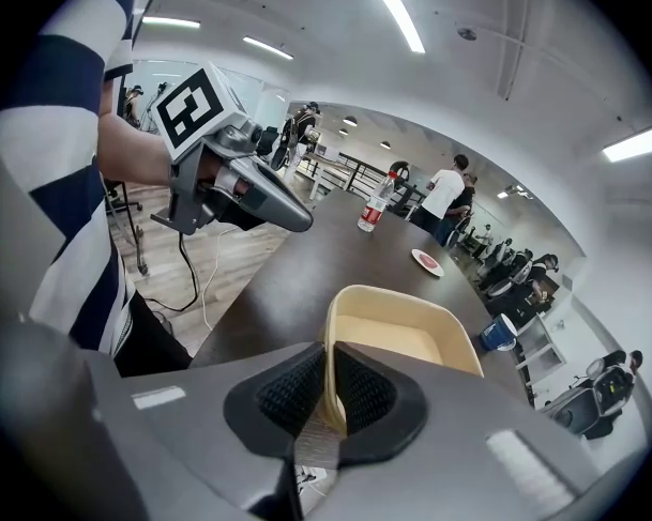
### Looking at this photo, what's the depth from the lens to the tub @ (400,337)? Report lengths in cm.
About 15.9 centimetres.

